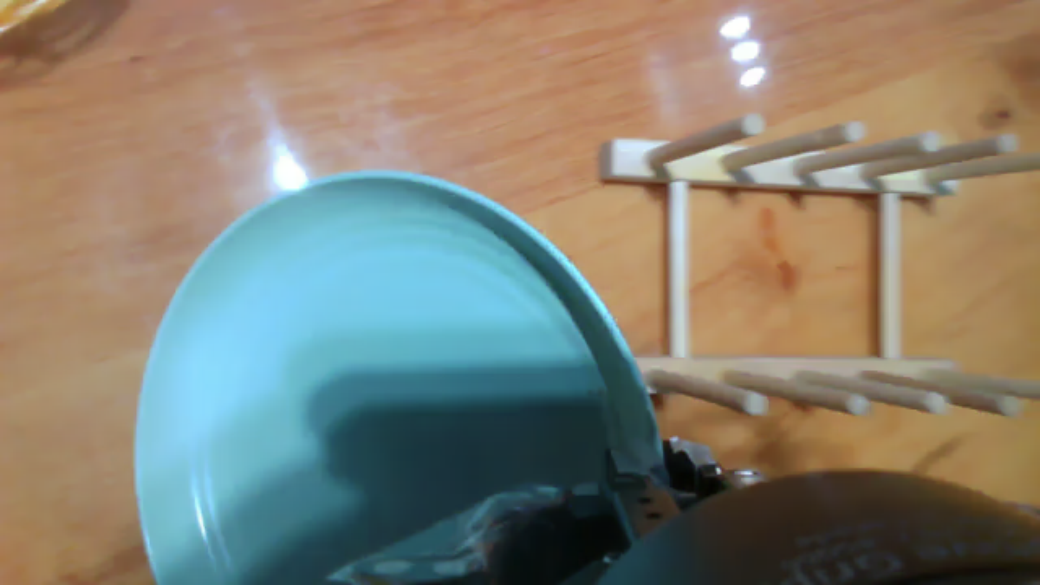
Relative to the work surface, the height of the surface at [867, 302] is 0.000 metres.
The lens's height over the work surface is 0.348 metres.
